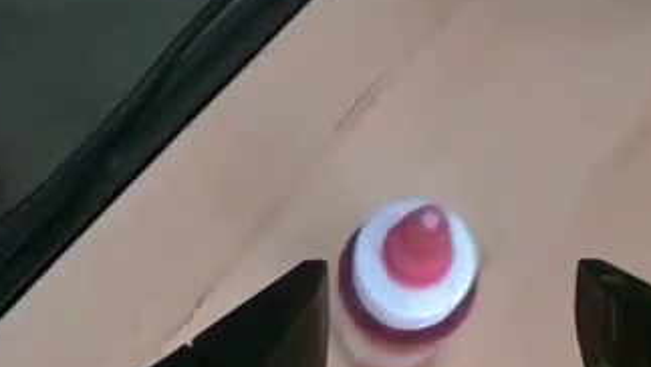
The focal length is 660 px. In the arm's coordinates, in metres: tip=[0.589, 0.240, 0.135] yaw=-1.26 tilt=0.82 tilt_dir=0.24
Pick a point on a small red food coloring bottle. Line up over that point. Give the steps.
Small red food coloring bottle: pixel (408, 277)
Going straight down, the gripper lands at: (432, 336)
Gap right in the picture ≈ -0.007 m
Gap up in the picture ≈ 0.008 m
Picture right, in the arm's axes = (cos(yaw), sin(yaw)) = (cos(-1.26), sin(-1.26)) = (0.306, -0.952)
Picture up, in the arm's axes = (-sin(yaw), cos(yaw)) = (0.952, 0.306)
Move = gap right · picture right + gap up · picture up = -0.007 · (0.306, -0.952) + 0.008 · (0.952, 0.306) = (0.005, 0.009) m
New position = tip + move = (0.589, 0.240) + (0.005, 0.009) = (0.594, 0.249) m
Distance to move = √(0.005² + 0.009²) = 0.010 m
Lined up to begin with (within 0.02 m)? 0.010 < 0.02, so yes
